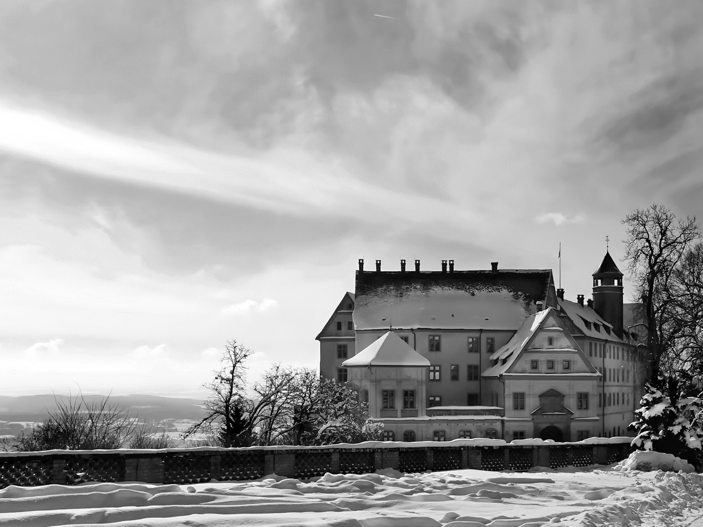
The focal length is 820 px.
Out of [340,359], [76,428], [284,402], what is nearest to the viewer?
[76,428]

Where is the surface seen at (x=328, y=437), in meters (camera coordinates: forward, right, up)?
(46.82, -1.25, -9.79)

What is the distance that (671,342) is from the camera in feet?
145

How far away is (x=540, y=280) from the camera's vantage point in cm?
7190

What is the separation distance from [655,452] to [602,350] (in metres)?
43.6

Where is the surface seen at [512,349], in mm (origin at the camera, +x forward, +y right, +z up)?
(62205, 12353, -6644)

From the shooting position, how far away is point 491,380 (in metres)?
65.2

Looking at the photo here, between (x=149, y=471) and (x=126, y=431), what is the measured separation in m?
34.9

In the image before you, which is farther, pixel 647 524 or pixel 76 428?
pixel 76 428

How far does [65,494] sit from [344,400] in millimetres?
40956

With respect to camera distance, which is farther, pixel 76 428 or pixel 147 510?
pixel 76 428

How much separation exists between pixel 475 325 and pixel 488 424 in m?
13.0

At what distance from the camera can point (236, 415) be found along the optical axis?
139 feet

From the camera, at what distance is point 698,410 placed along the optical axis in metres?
31.1

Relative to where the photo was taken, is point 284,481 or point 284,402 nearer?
point 284,481

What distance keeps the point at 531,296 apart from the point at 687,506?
52977mm

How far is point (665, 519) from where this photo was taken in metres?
16.2

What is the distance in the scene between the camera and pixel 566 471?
2631 centimetres

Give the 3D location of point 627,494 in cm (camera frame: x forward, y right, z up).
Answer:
(1893, 648, -545)

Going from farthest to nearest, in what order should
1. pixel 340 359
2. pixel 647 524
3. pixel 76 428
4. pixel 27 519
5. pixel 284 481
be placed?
pixel 340 359, pixel 76 428, pixel 284 481, pixel 647 524, pixel 27 519

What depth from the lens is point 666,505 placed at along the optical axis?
1811 centimetres

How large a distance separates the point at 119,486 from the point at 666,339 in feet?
117

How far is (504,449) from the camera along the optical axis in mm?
25745
